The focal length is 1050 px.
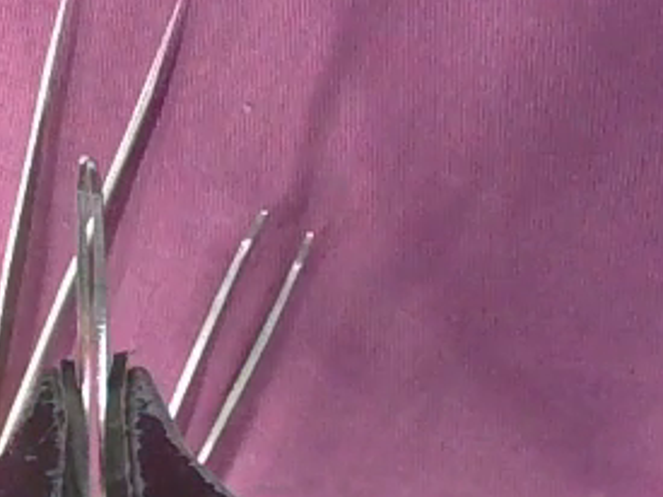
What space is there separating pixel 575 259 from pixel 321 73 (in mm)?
47

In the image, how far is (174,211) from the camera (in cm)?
16.8

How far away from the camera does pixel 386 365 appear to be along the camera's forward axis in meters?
0.176

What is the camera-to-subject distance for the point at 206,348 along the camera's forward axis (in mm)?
176

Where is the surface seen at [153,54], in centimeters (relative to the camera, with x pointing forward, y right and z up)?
(16.0, -2.8, 3.0)

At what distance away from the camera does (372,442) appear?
0.181 meters

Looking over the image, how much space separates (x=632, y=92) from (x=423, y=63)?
0.095 feet

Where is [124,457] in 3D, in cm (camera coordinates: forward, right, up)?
(10.5, -2.1, -2.1)

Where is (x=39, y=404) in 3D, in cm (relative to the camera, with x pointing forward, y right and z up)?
(12.3, -3.6, -1.9)

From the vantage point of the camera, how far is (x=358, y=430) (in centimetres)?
18.0

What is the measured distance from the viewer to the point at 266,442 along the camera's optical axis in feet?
0.596

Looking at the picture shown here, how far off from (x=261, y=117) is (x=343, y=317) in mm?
35

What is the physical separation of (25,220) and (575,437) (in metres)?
0.096

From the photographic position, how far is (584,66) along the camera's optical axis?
15.8cm

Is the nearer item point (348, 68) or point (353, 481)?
point (348, 68)

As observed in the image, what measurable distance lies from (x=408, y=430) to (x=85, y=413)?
0.073 m

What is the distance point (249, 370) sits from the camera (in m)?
0.175

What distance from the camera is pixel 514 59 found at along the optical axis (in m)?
0.158
